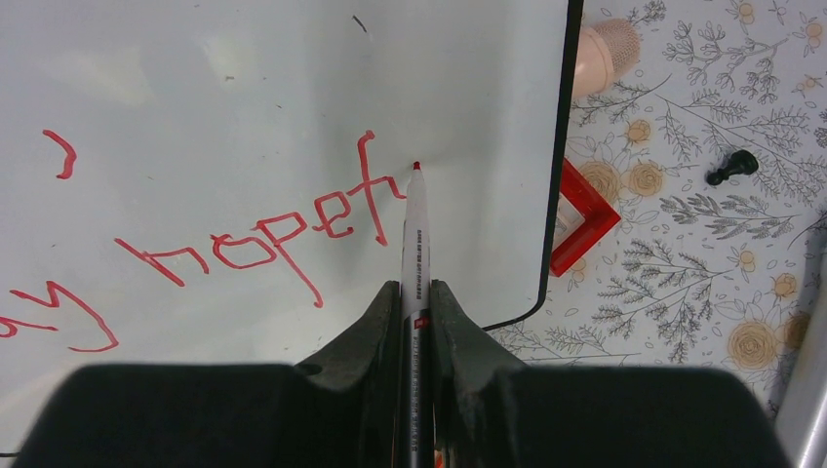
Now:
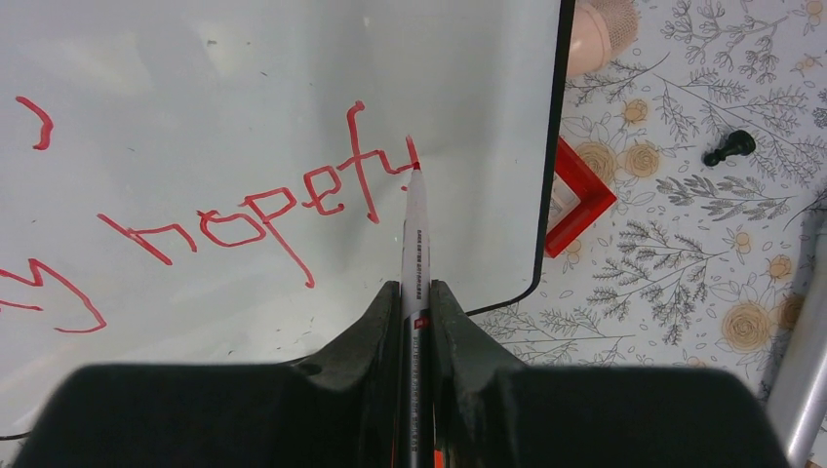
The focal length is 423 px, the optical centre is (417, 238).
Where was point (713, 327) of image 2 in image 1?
[719, 345]
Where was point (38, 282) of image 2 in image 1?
[55, 303]
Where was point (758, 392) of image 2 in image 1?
[766, 410]
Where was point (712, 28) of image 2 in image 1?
[713, 50]
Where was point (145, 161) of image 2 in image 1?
[162, 188]
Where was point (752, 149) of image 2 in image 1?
[755, 168]
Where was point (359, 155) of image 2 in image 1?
[368, 181]
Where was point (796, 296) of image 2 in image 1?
[802, 315]
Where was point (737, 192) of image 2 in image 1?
[741, 211]
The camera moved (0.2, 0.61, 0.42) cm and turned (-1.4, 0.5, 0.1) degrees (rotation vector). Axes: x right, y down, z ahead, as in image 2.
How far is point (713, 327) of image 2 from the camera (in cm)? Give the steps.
Match in image 1: (719, 345)
Lens distortion: small
Corrected for the turn = (719, 345) rotated by (1.4, -0.5, -0.1) degrees = (712, 333)
Parallax in y = 333 - 327 = 6 px, too small to triangulate
Estimated depth ~ 33.8 cm
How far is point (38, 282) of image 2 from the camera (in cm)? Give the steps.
Match in image 1: (55, 303)
Lens distortion: small
Corrected for the turn = (55, 303) rotated by (1.4, -0.5, -0.1) degrees = (50, 294)
Parallax in x = 50 - 38 = 12 px
Pixels from centre = 50 - 417 = -367 px
Depth = (focal length * move right - pixels from centre * move ahead) / parallax = (423 * 0.2 - (-367) * 0.42) / 12 = (84.6 - (-154.14)) / 12 = 238.74 / 12 = 19.9 cm
